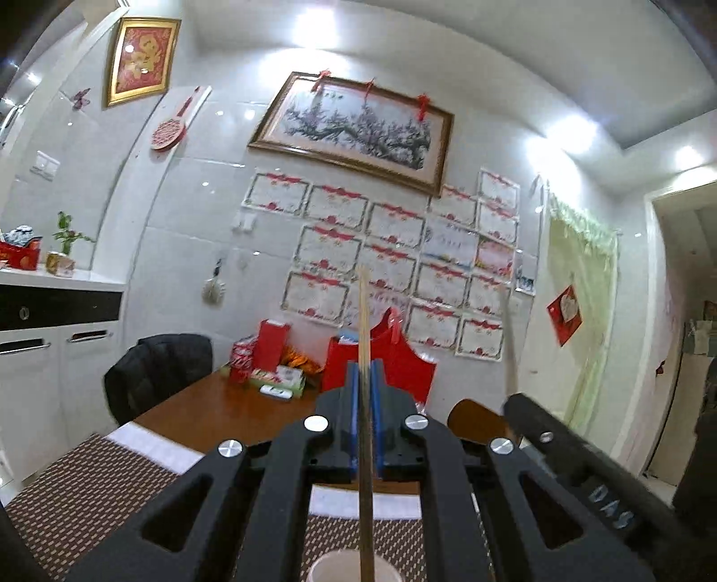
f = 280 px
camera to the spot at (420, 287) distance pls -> 123.5 cm
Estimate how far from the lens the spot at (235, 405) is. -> 65.1 cm
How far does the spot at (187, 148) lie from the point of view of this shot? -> 108.1 cm
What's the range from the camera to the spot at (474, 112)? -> 131.2 cm
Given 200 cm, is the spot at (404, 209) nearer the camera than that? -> yes
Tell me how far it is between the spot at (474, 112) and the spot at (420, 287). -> 118.6 cm
